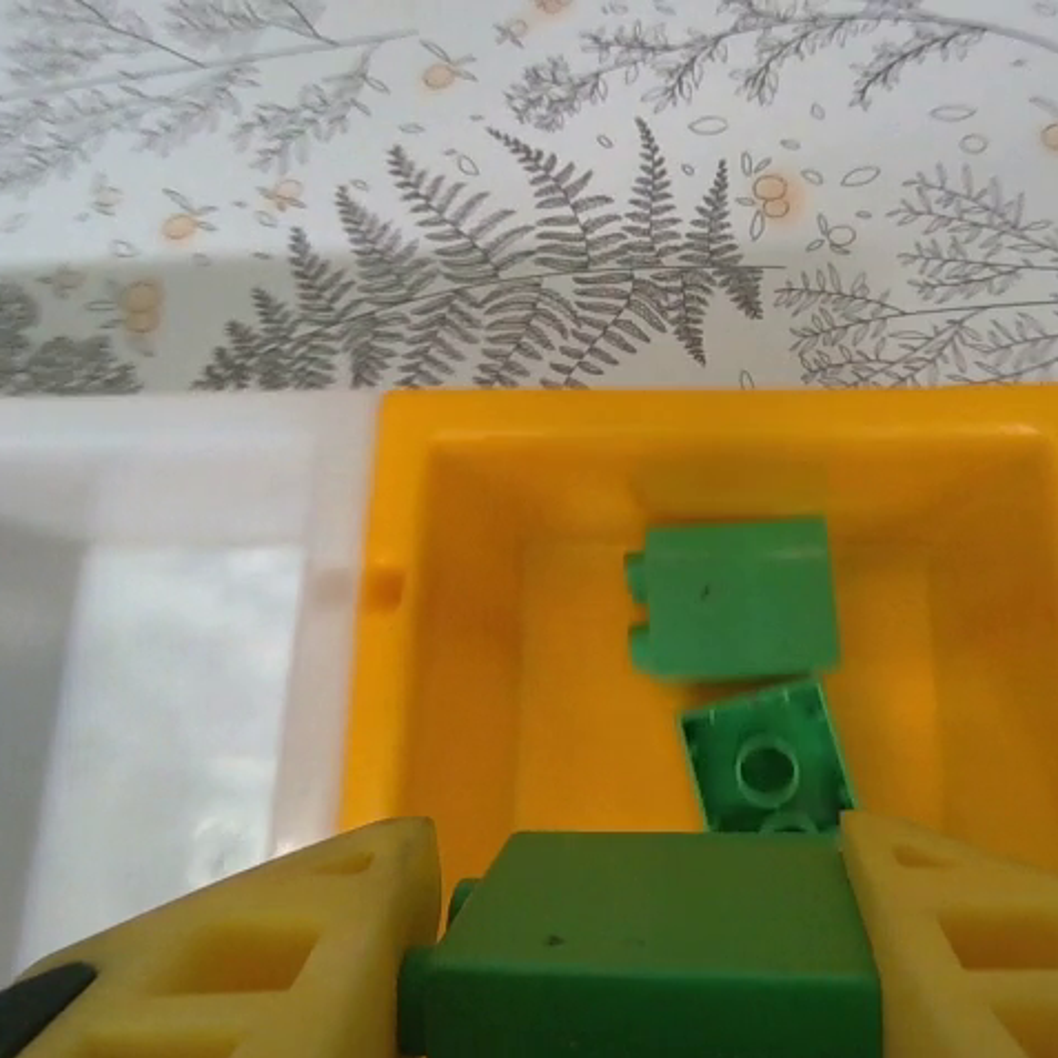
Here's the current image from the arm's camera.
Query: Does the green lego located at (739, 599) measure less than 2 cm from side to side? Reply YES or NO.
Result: NO.
